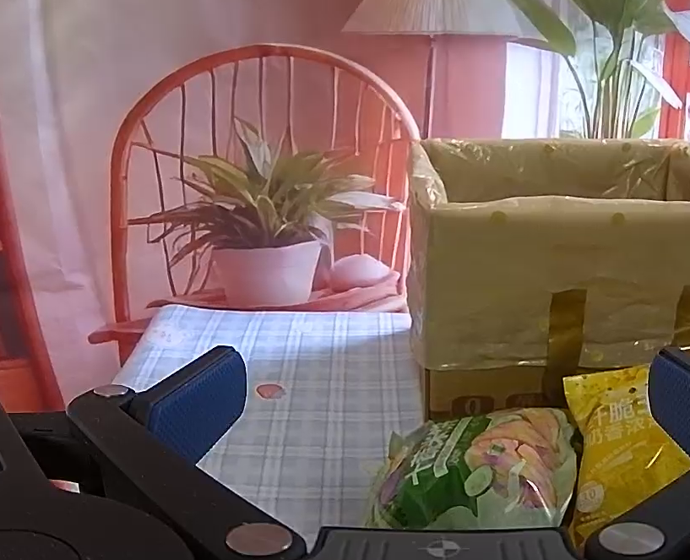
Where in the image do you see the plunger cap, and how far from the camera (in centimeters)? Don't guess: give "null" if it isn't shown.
null

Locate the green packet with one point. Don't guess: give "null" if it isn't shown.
(486, 470)

